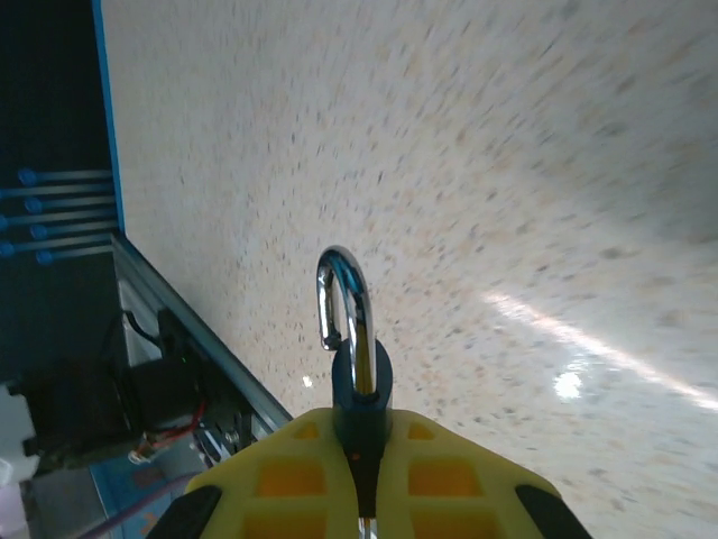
Query: Let me know the depth of the small silver-shackled metal padlock near column 360, row 380.
Result: 7.1 cm
Query: how much further back is the point at column 458, row 418 compared to the point at column 623, row 374
Result: 5.6 cm
Query: what's the gap in depth from the point at column 297, row 70 to the point at column 77, row 459
Result: 10.6 cm
Query: I'd like the distance from the camera to the point at column 373, row 124.
Result: 20.0 cm
Query: Tell me: the point at column 233, row 404 or the point at column 622, row 167, which is nearer the camera?
Result: the point at column 622, row 167
Query: Roughly how far is the small silver-shackled metal padlock near column 360, row 380 from the point at column 297, row 70 in the actual scene?
Result: 20.8 cm
